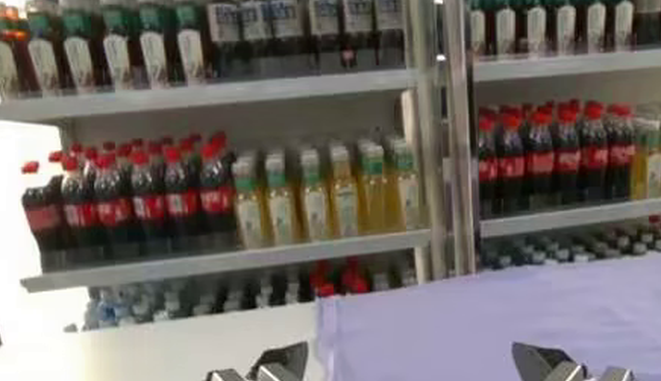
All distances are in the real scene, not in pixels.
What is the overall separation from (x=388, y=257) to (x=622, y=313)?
894 mm

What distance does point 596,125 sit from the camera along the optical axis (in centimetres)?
115.1

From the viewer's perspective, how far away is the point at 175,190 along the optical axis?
1113 millimetres

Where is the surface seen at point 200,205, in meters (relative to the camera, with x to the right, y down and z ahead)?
(-0.279, 0.036, 1.131)

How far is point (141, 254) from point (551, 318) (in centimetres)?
90.6

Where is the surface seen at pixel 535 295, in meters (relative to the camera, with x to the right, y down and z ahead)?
(0.241, 0.122, 0.556)

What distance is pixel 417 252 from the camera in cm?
139.7

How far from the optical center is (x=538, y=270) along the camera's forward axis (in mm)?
625

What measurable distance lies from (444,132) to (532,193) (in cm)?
32.0

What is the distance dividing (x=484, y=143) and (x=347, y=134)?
42.5 centimetres

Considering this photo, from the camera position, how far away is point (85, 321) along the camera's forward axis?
1269 millimetres

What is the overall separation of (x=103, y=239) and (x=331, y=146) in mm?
542

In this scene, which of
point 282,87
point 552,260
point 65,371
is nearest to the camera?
point 65,371

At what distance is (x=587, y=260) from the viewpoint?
1.174m

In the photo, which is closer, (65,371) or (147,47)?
(65,371)

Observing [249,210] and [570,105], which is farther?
[570,105]

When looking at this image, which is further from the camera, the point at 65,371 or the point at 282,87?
the point at 282,87

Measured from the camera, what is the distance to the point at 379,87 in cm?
110.0

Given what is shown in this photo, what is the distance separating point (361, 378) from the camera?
43.5cm

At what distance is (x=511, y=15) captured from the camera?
1.131 m

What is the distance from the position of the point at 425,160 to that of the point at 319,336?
68.1 cm

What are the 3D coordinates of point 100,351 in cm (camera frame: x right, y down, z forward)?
(-24.5, 17.3, 55.1)

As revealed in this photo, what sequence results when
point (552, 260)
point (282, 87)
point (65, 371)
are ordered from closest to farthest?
point (65, 371) < point (282, 87) < point (552, 260)
